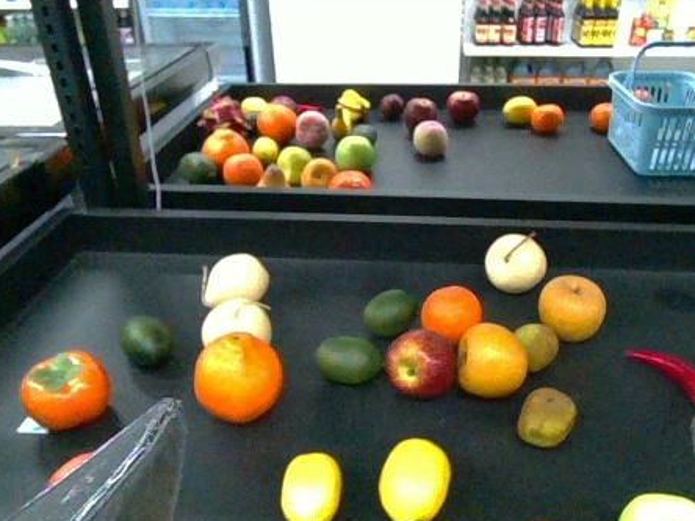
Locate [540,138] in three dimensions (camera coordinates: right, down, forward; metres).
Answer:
(0.510, -0.322, 1.629)

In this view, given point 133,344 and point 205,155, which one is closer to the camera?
point 133,344

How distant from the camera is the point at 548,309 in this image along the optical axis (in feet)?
2.673

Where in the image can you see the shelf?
(354, 233)

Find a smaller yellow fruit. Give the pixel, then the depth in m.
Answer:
(313, 490), 0.568 m

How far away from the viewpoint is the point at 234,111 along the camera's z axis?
161.0cm

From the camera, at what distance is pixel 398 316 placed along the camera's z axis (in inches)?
32.66

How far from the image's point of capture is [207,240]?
41.24 inches

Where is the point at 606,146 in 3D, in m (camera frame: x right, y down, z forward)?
(0.661, -0.292, 1.563)

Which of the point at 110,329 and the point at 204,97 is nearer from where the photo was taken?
the point at 110,329

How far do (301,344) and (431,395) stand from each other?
0.658 ft

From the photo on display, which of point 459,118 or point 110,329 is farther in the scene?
point 459,118

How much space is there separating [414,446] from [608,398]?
27.1 centimetres

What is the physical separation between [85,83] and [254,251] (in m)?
0.360

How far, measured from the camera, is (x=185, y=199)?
3.796 feet

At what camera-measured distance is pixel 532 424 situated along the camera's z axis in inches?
25.26

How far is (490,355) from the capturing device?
2.293 ft

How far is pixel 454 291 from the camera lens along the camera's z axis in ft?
2.669

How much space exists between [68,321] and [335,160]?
72.9 centimetres
